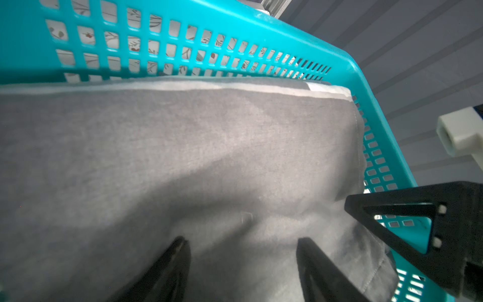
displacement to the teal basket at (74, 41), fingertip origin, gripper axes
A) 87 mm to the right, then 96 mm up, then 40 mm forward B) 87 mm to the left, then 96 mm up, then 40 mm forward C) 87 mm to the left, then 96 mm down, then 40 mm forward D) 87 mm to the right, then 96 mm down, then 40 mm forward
B)
